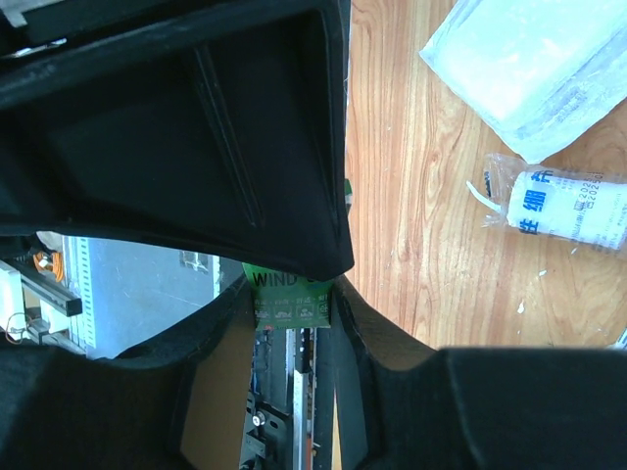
Input: Find which of the spot at x=524, y=378 and the spot at x=173, y=156 lies farther from the camera.
Output: The spot at x=173, y=156.
Input: How far away from the viewer does the spot at x=179, y=449 sit?
Output: ~2.6 inches.
Input: Give me the depth of the spot at x=55, y=128.
Output: ~2.6 inches.
Input: Tell me the distance between the spot at x=283, y=307 and the spot at x=376, y=359.
Output: ~2.5 inches.
Input: Distance of the spot at x=283, y=307 from the lens?
Output: ~5.0 inches.
Input: Let me check the distance from the spot at x=524, y=378 to the spot at x=405, y=214.
Output: ~10.0 inches.
